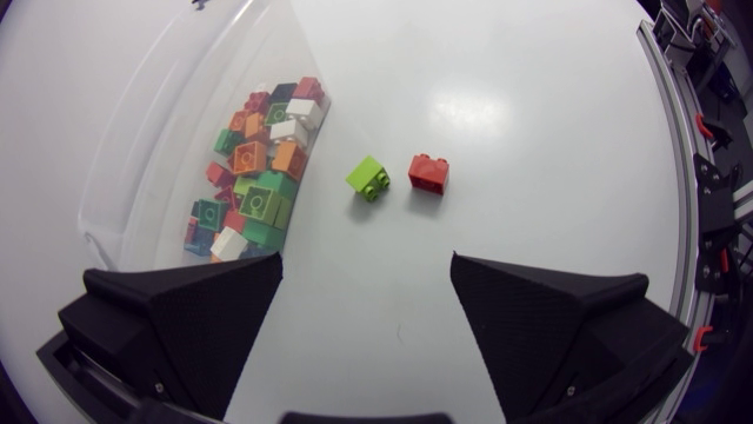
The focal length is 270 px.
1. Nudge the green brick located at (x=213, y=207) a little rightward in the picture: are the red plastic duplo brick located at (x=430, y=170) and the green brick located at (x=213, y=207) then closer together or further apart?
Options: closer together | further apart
closer together
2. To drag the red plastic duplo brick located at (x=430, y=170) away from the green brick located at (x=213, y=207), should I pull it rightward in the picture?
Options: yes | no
yes
